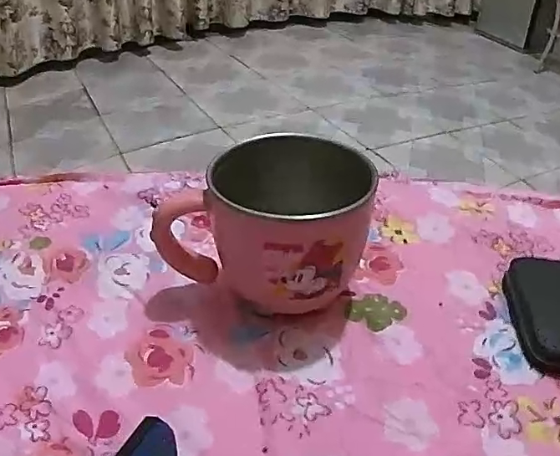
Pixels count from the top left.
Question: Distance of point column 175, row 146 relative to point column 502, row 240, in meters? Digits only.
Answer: 1.19

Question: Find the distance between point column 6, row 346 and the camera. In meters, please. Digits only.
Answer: 0.24

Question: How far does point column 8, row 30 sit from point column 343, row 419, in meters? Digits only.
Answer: 2.06

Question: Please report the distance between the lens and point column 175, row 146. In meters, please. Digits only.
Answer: 1.39

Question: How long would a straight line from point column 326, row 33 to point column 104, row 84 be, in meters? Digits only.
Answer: 1.06

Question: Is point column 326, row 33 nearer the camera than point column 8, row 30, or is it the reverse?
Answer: point column 8, row 30

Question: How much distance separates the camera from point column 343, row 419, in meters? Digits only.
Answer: 0.21

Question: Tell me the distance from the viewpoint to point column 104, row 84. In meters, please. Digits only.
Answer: 1.78

